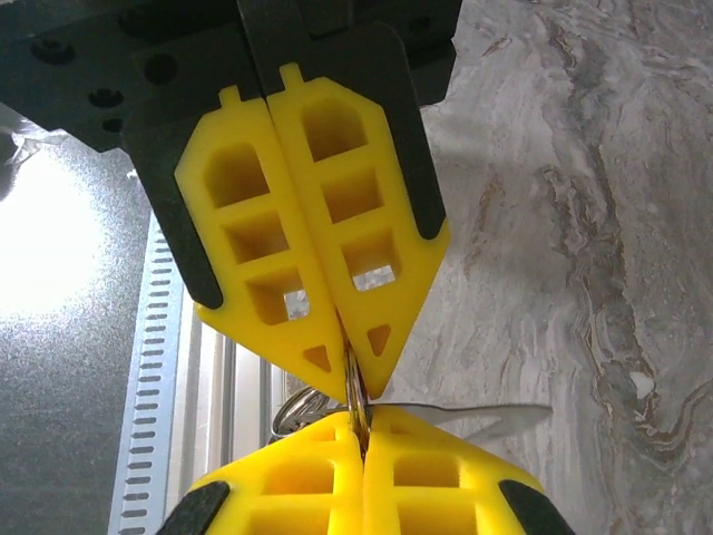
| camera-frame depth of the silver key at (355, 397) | 87 millimeters. |
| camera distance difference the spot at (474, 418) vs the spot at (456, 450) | 270 millimeters. |
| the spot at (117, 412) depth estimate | 346 millimeters. |
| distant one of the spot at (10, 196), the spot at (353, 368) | The spot at (10, 196). |
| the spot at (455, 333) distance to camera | 372 millimeters. |
